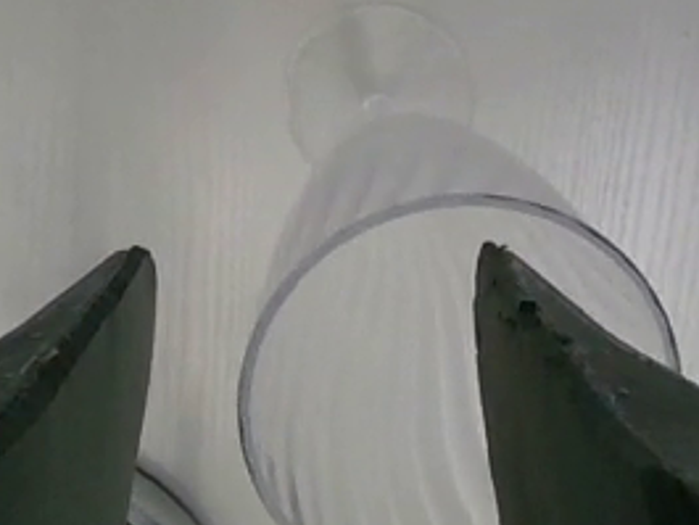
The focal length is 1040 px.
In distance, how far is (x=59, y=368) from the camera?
0.099 m

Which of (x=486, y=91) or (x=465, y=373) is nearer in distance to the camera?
(x=486, y=91)

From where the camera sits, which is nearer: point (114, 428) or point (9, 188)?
point (114, 428)

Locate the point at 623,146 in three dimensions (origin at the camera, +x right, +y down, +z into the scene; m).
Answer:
(0.086, -0.037, 0.324)

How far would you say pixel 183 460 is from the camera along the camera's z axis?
35.9 centimetres

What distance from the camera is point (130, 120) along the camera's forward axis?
326 millimetres

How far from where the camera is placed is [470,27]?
0.315 meters

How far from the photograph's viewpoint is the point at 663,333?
0.336m

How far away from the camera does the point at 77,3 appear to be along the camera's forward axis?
31.6 centimetres

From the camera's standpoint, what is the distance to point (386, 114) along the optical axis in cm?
32.3

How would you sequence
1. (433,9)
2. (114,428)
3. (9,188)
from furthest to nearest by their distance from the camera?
(9,188)
(433,9)
(114,428)

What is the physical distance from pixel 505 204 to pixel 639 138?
0.153 ft

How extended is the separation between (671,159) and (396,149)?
0.086 meters

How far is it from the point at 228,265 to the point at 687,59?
6.26 inches

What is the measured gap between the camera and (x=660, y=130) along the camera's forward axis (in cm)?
32.2

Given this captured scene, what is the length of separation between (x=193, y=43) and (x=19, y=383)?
0.238 m

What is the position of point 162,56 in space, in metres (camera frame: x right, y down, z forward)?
(-0.059, -0.065, 0.320)
